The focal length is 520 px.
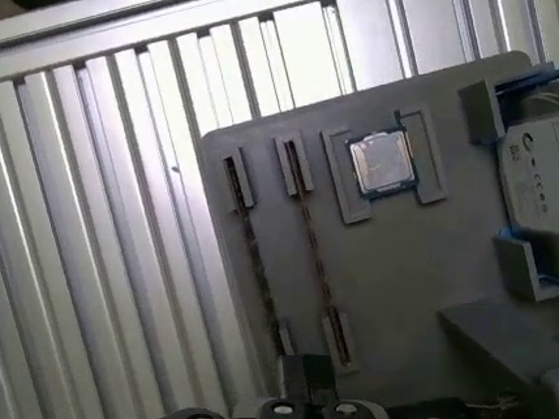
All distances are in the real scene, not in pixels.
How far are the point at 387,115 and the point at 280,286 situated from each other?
0.403ft

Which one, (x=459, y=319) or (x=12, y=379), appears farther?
(x=12, y=379)

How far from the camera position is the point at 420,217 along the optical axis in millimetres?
319

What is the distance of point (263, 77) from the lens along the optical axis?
1.043 feet

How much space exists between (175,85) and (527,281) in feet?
0.774

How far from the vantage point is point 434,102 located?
0.314 meters

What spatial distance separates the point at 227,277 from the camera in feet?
1.070

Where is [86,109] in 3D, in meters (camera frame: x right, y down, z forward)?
(-0.121, -0.062, 0.318)

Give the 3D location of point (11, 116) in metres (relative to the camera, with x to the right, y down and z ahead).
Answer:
(-0.168, -0.058, 0.315)

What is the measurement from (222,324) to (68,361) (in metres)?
0.103

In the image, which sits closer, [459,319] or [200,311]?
[459,319]

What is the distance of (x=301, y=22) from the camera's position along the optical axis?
0.317 metres

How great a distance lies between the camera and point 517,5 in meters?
0.320

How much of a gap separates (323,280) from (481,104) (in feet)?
0.444

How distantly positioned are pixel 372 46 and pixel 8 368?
310 mm

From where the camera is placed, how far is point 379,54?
1.044 feet

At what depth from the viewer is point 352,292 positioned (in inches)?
12.62

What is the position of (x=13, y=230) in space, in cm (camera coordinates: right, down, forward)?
(-16.9, 1.4, 32.0)

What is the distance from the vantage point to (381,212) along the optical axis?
31.8cm

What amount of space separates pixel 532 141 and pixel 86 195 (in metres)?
0.259
